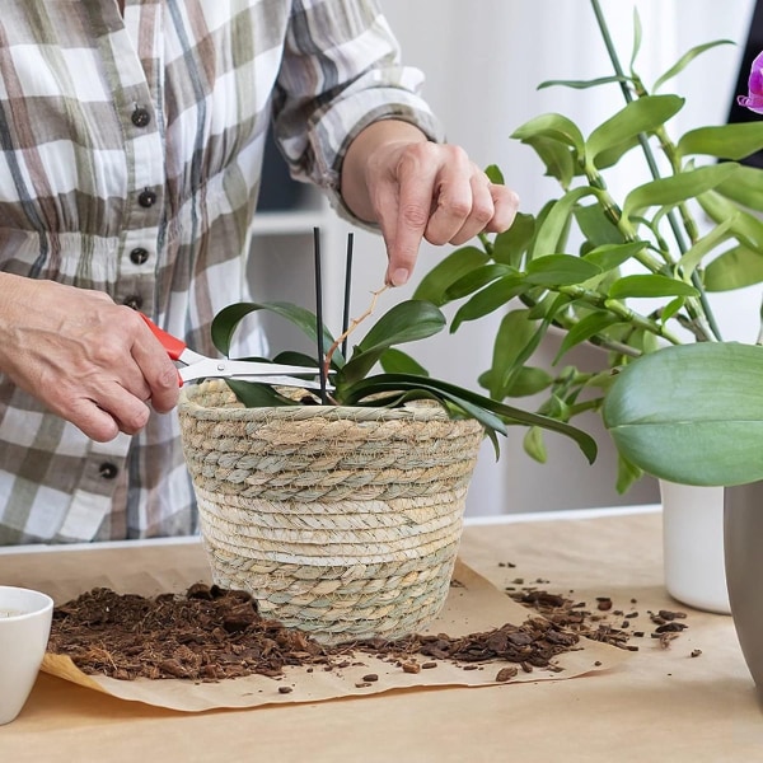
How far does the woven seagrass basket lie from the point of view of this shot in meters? 1.19 m, roughly.
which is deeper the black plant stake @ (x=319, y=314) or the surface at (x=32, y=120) I think the surface at (x=32, y=120).
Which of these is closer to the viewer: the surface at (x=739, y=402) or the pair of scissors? The closer one is the surface at (x=739, y=402).
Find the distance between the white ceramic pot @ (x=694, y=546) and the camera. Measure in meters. Depth: 1.31 m.
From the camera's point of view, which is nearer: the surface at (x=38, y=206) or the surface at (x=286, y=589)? The surface at (x=286, y=589), it seems.
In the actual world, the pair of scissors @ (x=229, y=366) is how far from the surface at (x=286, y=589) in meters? Close to 0.15 m.
